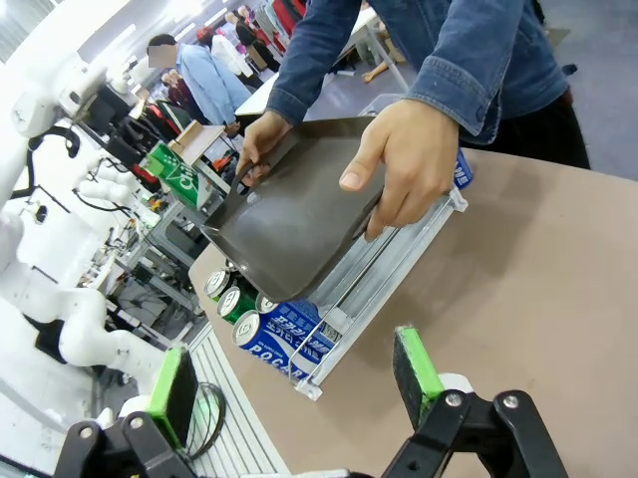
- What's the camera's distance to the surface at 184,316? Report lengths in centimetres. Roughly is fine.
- I'd estimate 293 cm.
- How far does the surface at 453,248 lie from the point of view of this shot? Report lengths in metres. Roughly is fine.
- 0.51 m.
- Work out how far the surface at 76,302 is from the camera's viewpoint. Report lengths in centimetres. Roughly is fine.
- Around 77 cm.
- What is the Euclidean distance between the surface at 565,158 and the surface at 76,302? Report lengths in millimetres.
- My estimate is 1199 mm.
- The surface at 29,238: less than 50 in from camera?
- No
